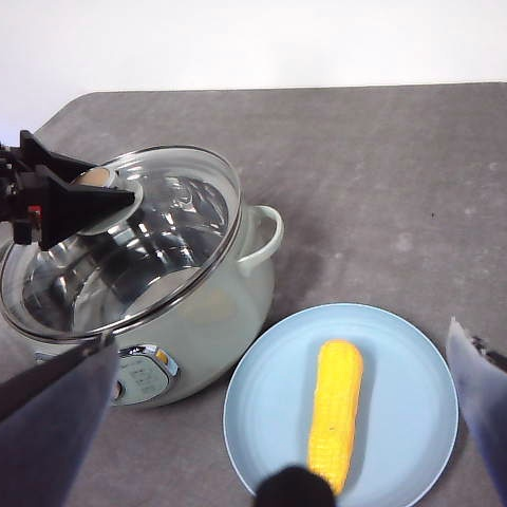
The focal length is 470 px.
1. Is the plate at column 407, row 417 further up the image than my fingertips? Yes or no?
No.
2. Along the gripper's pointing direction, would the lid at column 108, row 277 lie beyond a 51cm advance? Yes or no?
No.
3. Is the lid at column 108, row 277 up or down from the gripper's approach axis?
Down.
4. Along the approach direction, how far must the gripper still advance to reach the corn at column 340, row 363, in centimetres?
23.4cm.
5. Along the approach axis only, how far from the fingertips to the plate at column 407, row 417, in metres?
0.211m.
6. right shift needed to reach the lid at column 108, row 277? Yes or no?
No.
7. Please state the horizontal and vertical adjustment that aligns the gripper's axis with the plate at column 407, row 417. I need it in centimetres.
Right 10.2cm, then down 20.5cm.
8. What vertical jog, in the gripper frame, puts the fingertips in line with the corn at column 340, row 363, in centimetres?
Down 16.7cm.
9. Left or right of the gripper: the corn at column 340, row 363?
Right.
